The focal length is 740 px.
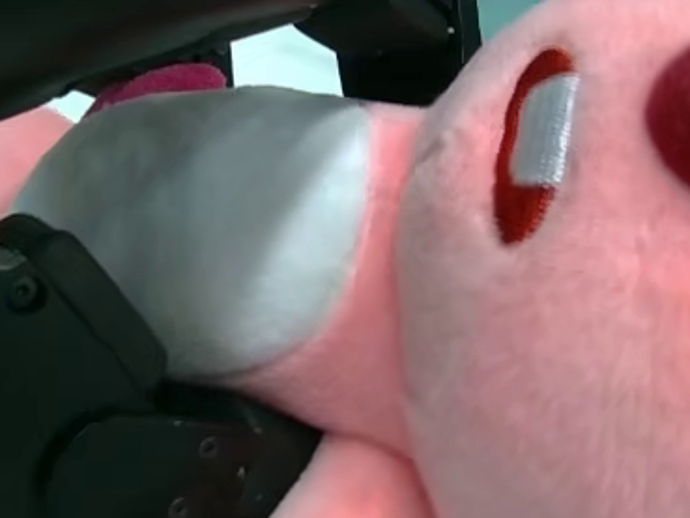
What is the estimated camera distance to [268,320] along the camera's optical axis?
9.0cm

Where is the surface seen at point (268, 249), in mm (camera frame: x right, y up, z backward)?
(-9, 1, -90)

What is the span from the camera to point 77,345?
0.086 m

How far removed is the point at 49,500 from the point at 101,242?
3.3 centimetres

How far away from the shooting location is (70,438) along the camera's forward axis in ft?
0.280

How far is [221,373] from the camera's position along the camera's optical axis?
0.315ft

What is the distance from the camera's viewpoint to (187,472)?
0.093m

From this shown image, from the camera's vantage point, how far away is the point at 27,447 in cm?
8.3

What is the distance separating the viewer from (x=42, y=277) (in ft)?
0.274

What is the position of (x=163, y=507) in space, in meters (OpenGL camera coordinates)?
(-0.021, -0.029, -0.092)

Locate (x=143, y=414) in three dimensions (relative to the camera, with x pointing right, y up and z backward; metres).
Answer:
(-0.024, -0.018, -0.090)

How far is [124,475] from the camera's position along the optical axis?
89 millimetres

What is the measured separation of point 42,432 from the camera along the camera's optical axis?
0.084 meters
